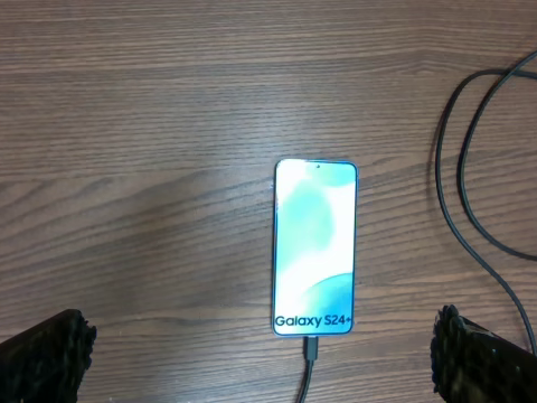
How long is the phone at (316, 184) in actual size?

about 6.2 in

